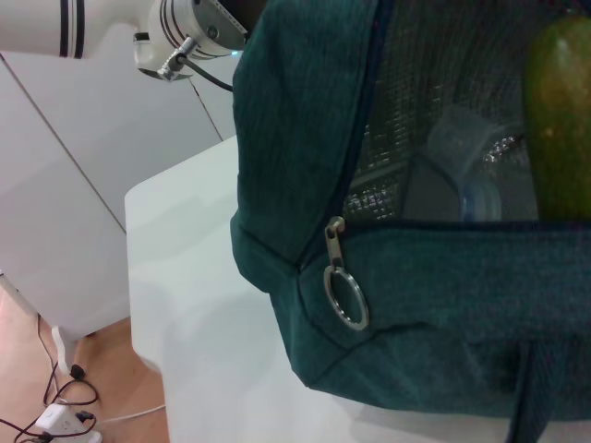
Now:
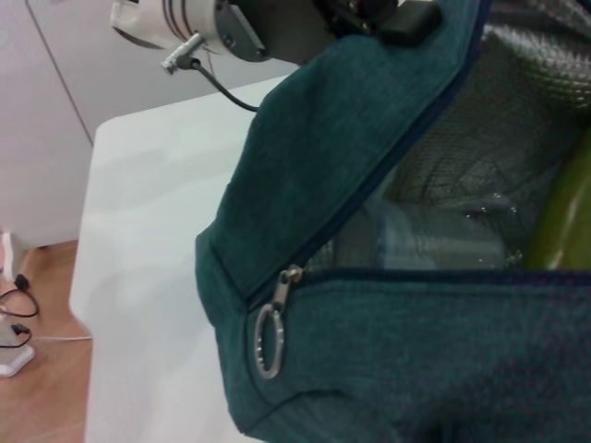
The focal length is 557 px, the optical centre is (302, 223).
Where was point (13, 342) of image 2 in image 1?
[80, 430]
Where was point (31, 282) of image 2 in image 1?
[86, 370]
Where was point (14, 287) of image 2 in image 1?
[71, 378]
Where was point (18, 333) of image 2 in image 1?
[82, 420]
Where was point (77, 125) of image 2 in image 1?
[102, 211]
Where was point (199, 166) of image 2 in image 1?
[224, 207]
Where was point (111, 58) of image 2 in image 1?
[122, 141]
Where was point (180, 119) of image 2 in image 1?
[198, 171]
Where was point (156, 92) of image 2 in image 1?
[170, 164]
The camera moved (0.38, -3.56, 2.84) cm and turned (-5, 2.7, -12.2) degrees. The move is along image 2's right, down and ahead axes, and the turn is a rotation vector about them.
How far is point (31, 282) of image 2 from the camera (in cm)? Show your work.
In image 1: (86, 370)
Lens distortion: small
Without the rotation = (86, 370) rotated by (5, -2.7, 12.2) degrees = (38, 270)
Shift in y = 270 - 282 = -12 px
Pixels from centre = 270 - 223 = 47 px
Depth = (focal length * move down - pixels from centre * move ahead) / shift = (557 * (-3.56) - 47 * 2.84) / (-12) = (-1982.92 - 133.48) / (-12) = -2116.4 / (-12) = 176.4 cm
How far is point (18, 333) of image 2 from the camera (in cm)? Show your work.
In image 1: (82, 420)
Lens distortion: small
Without the rotation = (82, 420) rotated by (5, -2.7, 12.2) degrees = (25, 318)
Shift in y = 318 - 333 = -15 px
Pixels from centre = 318 - 223 = 95 px
Depth = (focal length * move down - pixels from centre * move ahead) / shift = (557 * (-3.56) - 95 * 2.84) / (-15) = (-1982.92 - 269.8) / (-15) = -2252.72 / (-15) = 150.2 cm
